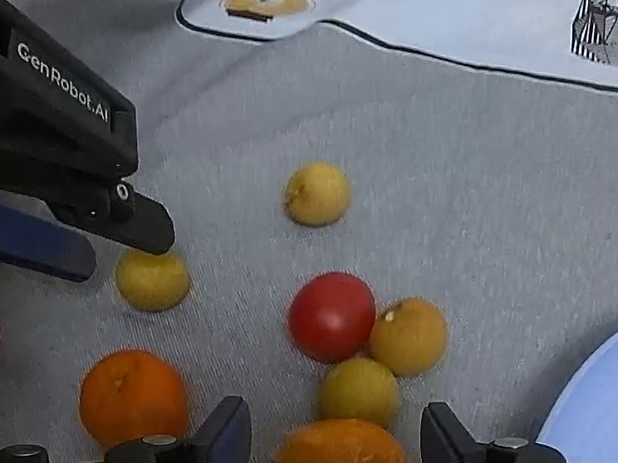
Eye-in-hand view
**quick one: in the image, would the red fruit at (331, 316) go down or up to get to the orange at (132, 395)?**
down

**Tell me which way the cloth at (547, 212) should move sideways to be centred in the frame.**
left

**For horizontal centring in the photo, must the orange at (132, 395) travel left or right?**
right

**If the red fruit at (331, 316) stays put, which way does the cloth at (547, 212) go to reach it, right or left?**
left

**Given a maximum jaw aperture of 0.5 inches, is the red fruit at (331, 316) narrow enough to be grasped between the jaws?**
No.

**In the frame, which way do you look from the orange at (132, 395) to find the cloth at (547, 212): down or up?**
up

